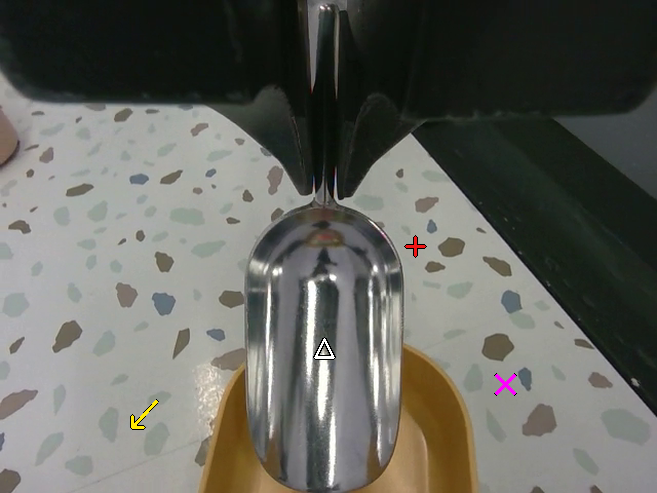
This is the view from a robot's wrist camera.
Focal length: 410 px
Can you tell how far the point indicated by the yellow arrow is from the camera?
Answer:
Around 20.3cm.
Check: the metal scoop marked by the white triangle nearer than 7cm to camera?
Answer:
No.
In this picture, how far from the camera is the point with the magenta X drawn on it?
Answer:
Estimated at 21.0cm.
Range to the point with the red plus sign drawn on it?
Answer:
The depth is 26.8cm.
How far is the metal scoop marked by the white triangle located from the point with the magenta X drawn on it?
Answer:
Best guess: 13.0cm.
